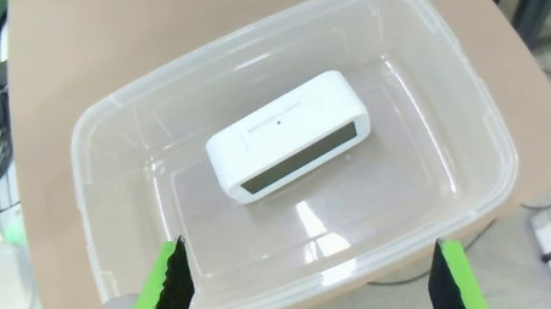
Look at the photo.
The bare clock — how long is it?
Looks like 133 mm.

how far away is the bare clock from the camera in this shot
It's roughly 351 mm from the lens.

How far from the camera would you say the bin is?
It's roughly 371 mm from the lens.

